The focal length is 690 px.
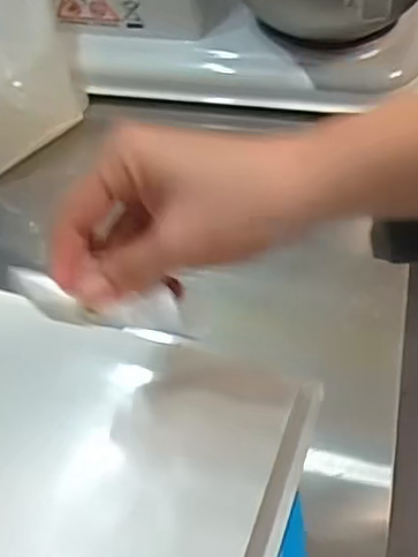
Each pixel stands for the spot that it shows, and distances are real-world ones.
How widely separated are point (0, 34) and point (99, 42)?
116 millimetres

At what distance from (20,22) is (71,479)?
452mm

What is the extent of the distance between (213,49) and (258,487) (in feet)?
1.590

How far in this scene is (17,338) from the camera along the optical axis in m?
0.391

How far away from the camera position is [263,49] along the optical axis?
2.228ft

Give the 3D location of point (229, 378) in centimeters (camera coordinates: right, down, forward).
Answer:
(1.1, 5.3, 36.4)

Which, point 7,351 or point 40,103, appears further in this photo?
point 40,103

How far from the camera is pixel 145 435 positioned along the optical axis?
1.133 feet

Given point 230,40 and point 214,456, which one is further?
point 230,40

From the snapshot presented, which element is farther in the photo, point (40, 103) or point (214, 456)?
point (40, 103)

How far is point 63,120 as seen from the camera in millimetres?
667

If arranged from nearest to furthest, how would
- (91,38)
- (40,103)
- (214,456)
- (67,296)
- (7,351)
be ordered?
(67,296), (214,456), (7,351), (40,103), (91,38)

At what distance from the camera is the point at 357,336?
557mm

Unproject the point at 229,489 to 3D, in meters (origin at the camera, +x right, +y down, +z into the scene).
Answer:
(0.010, 0.102, 0.330)

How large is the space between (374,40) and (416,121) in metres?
0.429

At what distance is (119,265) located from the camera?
0.940ft

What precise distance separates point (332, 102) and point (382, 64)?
58 millimetres

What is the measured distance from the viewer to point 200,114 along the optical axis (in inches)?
27.64

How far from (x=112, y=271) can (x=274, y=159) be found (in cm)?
8.1

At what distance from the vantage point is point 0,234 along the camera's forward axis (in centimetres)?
70.9

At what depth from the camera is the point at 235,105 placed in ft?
2.279

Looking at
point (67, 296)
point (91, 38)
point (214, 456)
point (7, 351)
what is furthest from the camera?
point (91, 38)

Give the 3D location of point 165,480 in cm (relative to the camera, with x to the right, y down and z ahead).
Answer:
(-2.1, 9.8, 33.4)
